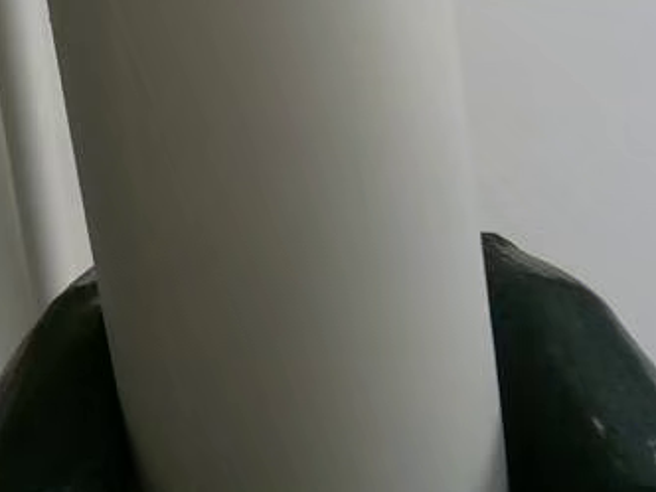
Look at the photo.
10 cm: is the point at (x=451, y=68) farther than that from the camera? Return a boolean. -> false
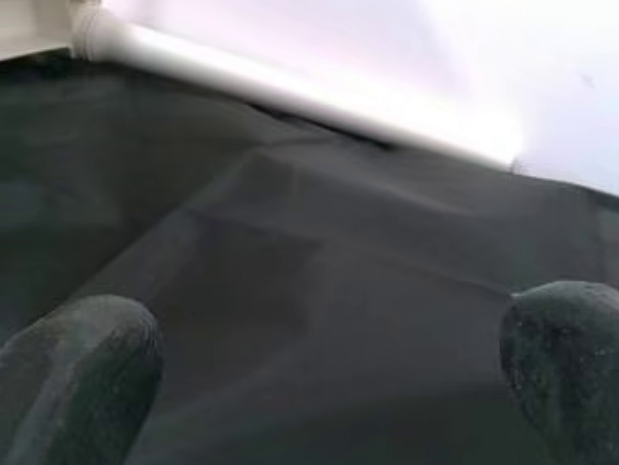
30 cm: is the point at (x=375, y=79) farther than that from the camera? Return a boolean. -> true
